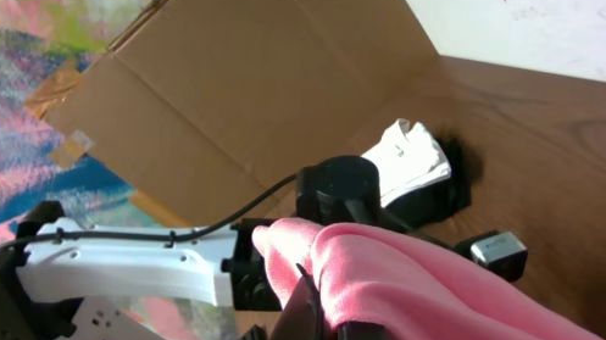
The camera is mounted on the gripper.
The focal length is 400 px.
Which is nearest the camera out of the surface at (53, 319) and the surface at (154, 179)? The closer one is the surface at (53, 319).
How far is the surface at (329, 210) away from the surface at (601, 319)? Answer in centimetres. Close to 34.2 centimeters.
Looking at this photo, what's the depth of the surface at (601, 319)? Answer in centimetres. About 40.6 centimeters.
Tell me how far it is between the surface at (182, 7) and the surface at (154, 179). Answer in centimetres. My estimate is 41.5 centimeters.
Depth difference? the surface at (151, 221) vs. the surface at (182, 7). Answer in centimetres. It's 18.4 centimeters farther away.
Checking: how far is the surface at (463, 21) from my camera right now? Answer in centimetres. I'd estimate 83.0 centimeters.
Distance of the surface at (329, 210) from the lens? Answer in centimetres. The surface at (329, 210) sits about 30.9 centimeters away.
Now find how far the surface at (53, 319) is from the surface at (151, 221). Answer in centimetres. 70.8 centimeters
